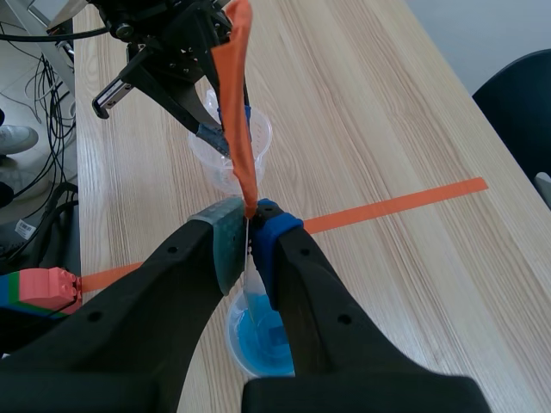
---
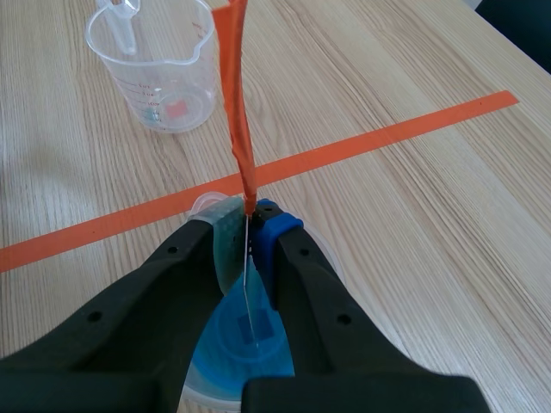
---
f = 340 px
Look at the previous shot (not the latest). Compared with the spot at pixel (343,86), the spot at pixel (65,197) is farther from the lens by 9.0 in.
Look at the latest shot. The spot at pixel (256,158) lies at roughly 11.7 in from the camera.
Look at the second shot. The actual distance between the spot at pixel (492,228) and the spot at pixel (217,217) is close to 10.0 in.
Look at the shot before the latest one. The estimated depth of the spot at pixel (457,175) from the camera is 18.3 in.
